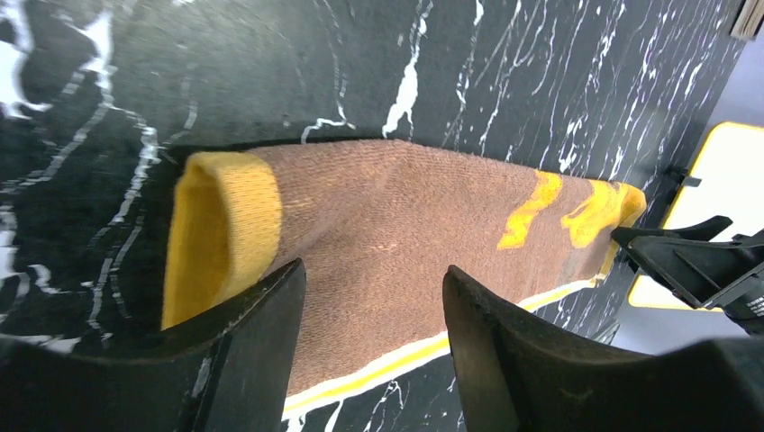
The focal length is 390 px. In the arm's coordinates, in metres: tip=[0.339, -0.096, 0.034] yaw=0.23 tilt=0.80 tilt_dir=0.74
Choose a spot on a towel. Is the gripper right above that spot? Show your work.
Towel: pixel (386, 209)
Going straight down, the gripper lands at: (347, 253)
Gap right in the picture ≈ 0.021 m
Gap up in the picture ≈ 0.014 m
Picture right, in the arm's axes = (cos(yaw), sin(yaw)) = (cos(0.23), sin(0.23)) = (0.974, 0.228)
Picture up, in the arm's axes = (-sin(yaw), cos(yaw)) = (-0.228, 0.974)
Move = gap right · picture right + gap up · picture up = 0.021 · (0.974, 0.228) + 0.014 · (-0.228, 0.974) = (0.017, 0.018) m
Target = tip + move = (0.339, -0.096) + (0.017, 0.018) = (0.356, -0.078) m
Length of the move = √(0.017² + 0.018²) = 0.025 m
Lined up (within 0.02 m)? 0.025 ≥ 0.02, so no
